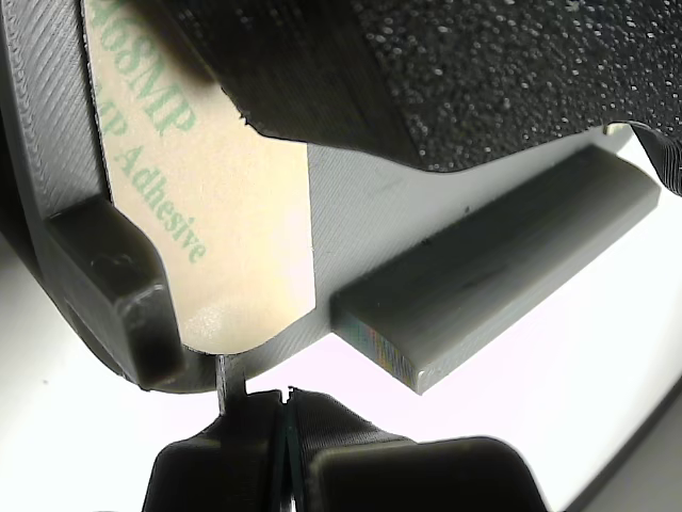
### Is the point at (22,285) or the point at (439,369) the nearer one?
It looks like the point at (439,369) is nearer.

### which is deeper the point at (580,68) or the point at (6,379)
The point at (6,379) is more distant.

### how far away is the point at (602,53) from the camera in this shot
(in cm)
Its depth is about 6.3 cm.

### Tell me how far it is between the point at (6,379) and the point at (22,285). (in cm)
roughly 2.4 cm

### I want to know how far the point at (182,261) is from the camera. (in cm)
Roughly 9.7 cm.

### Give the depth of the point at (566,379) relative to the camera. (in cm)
Approximately 40.7 cm.

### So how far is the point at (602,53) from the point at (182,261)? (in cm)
Looks like 6.0 cm.

